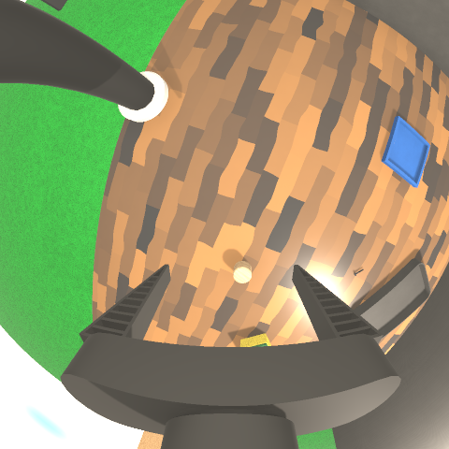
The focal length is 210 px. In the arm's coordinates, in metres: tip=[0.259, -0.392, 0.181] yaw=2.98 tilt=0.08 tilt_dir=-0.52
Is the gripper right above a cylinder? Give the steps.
Cylinder: at (242, 272)
Spot straight below the gripper: (239, 224)
Offset right in the picture ~ 0.008 m
Offset up in the picture ~ -0.072 m
Picture right, in the arm's axes = (cos(yaw), sin(yaw)) = (cos(2.98), sin(2.98)) = (-0.987, 0.161)
Picture up, in the arm's axes = (-sin(yaw), cos(yaw)) = (-0.161, -0.987)
Move = offset right * picture right + offset up * picture up = 0.008 * (-0.987, 0.161) + (-0.072) * (-0.161, -0.987) = (0.004, 0.072) m
Goal = tip + move = (0.259, -0.392) + (0.004, 0.072) = (0.263, -0.320) m
Length of the move = sqrt(0.004**2 + 0.072**2) = 0.072 m
Lined up (within 0.02 m)? 0.072 >= 0.02, so no
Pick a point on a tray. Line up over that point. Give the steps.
Tray: at (406, 152)
Spot straight below the gripper: (239, 224)
Offset right in the picture ~ 0.308 m
Offset up in the picture ~ 0.143 m
Picture right, in the arm's axes = (cos(yaw), sin(yaw)) = (cos(2.98), sin(2.98)) = (-0.987, 0.161)
Picture up, in the arm's axes = (-sin(yaw), cos(yaw)) = (-0.161, -0.987)
Move = offset right * picture right + offset up * picture up = 0.308 * (-0.987, 0.161) + 0.143 * (-0.161, -0.987) = (-0.327, -0.092) m
Goal = tip + move = (0.259, -0.392) + (-0.327, -0.092) = (-0.068, -0.484) m
Length of the move = sqrt((-0.327)**2 + (-0.092)**2) = 0.340 m
Already lined up (within 0.02 m)? 0.340 >= 0.02, so no
